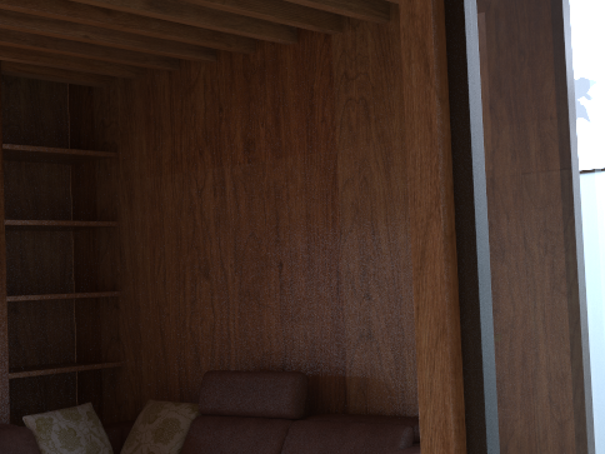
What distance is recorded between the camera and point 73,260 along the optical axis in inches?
254

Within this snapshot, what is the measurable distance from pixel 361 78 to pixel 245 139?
780 mm

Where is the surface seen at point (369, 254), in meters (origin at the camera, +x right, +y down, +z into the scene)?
(0.30, 0.12, 4.97)

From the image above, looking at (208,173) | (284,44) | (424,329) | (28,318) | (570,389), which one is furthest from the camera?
(28,318)

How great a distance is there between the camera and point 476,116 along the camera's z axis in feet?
8.91

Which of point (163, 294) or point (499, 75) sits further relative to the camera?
point (163, 294)

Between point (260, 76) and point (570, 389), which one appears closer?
point (570, 389)

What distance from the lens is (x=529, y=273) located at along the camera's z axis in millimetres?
2608

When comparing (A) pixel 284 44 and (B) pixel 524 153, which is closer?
(B) pixel 524 153

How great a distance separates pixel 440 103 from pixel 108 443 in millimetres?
3354

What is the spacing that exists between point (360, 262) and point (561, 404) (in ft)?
8.20

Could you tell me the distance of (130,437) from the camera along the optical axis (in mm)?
5494

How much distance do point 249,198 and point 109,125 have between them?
117cm

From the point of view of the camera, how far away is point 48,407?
20.5ft

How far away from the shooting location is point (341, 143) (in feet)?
16.7

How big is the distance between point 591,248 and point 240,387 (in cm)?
294

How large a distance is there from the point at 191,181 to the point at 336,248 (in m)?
1.04

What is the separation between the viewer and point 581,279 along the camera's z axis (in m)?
2.51

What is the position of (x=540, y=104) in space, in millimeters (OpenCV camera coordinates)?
(565, -291, 2591)

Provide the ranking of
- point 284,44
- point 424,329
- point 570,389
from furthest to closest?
point 284,44 → point 424,329 → point 570,389

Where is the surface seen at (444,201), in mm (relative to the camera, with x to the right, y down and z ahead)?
(347, -61, 2694)

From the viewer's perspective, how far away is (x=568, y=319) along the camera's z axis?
254 cm

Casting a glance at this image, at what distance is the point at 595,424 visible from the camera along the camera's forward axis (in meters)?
2.48
